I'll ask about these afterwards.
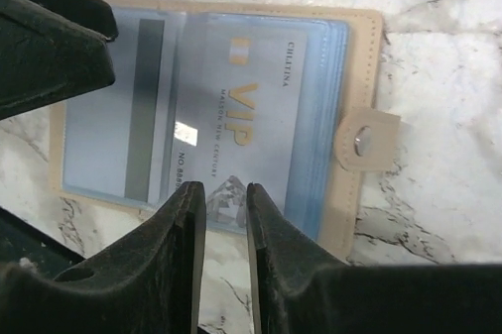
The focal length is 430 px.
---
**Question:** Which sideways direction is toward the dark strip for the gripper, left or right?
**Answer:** left

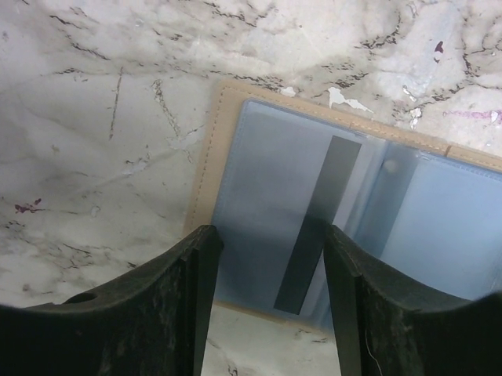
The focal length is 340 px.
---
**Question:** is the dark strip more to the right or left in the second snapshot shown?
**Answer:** right

